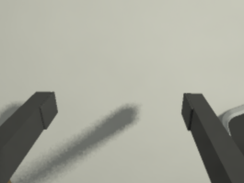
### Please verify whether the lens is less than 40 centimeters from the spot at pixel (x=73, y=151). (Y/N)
Y.

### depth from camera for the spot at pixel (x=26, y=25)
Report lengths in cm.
About 12.8 centimeters.

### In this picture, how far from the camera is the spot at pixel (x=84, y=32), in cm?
About 12.9 centimeters.

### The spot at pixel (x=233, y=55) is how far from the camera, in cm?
About 13.2 centimeters.

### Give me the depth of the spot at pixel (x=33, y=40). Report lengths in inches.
About 5.3 inches.

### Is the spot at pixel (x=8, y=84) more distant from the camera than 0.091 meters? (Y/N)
Y.

